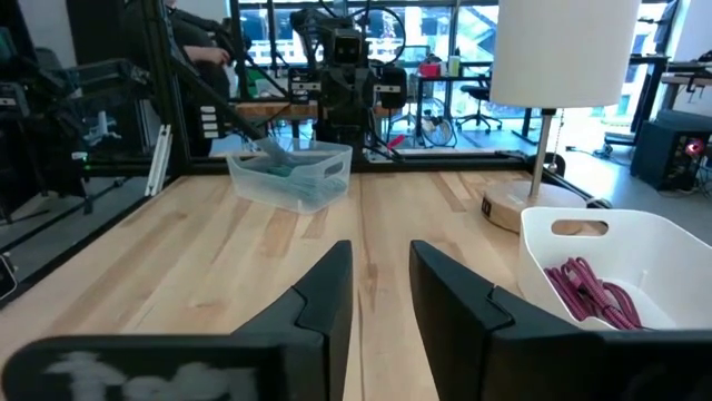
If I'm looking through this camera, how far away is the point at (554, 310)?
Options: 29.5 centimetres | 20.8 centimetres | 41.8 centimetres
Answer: 29.5 centimetres
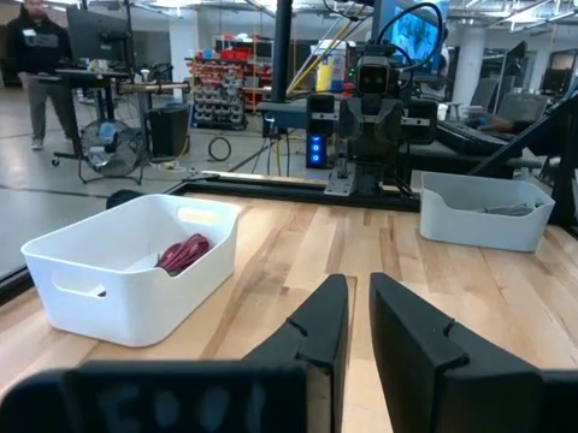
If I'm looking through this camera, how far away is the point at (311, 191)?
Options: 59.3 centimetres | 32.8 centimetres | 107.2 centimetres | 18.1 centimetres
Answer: 59.3 centimetres
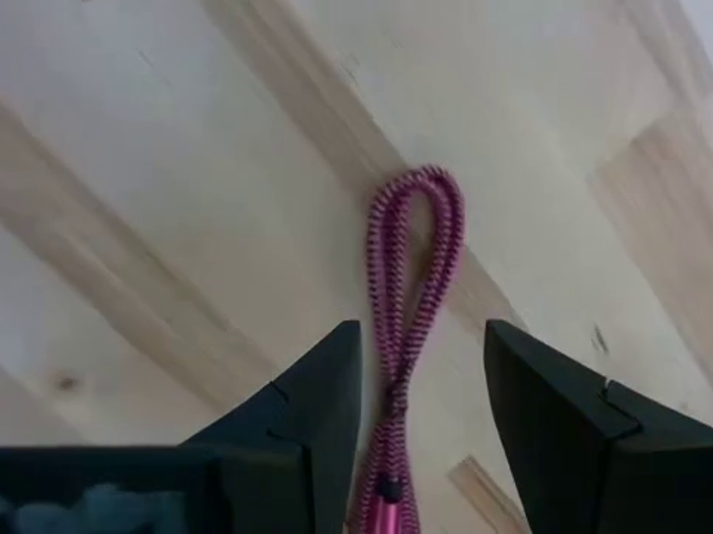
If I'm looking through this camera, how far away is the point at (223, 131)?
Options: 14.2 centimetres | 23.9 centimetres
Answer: 14.2 centimetres
